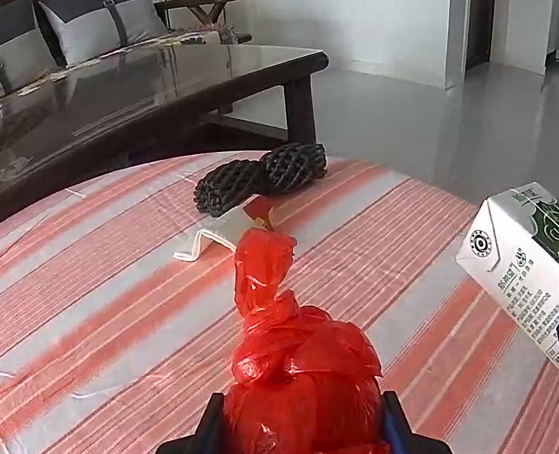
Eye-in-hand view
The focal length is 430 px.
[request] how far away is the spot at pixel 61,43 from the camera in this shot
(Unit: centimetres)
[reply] Roughly 171.2 centimetres
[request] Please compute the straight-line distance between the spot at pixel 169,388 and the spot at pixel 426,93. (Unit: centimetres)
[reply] Roughly 235.9 centimetres
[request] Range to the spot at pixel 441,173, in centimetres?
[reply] Roughly 142.0 centimetres
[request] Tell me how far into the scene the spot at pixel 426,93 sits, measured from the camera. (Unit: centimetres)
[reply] Roughly 223.6 centimetres
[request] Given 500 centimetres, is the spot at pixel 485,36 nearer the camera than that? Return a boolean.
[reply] True
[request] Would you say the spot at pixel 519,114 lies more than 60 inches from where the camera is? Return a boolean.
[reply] True
